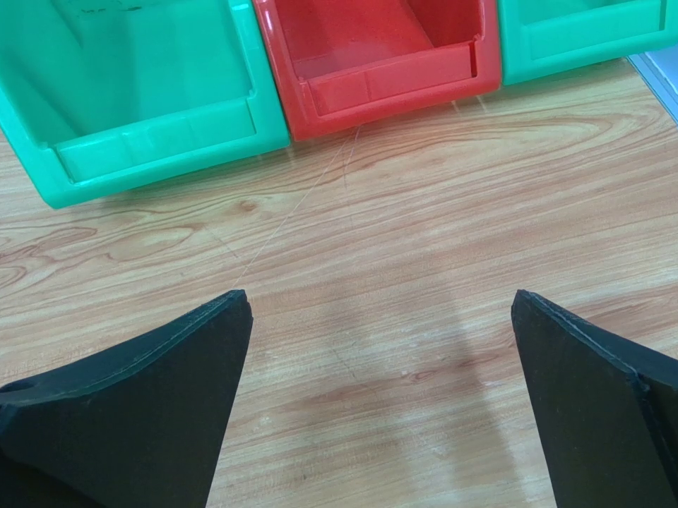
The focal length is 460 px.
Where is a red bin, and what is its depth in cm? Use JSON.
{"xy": [365, 39], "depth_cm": 30.6}
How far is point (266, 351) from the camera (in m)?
0.212
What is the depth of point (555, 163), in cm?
26.4
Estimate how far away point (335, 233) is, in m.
0.241
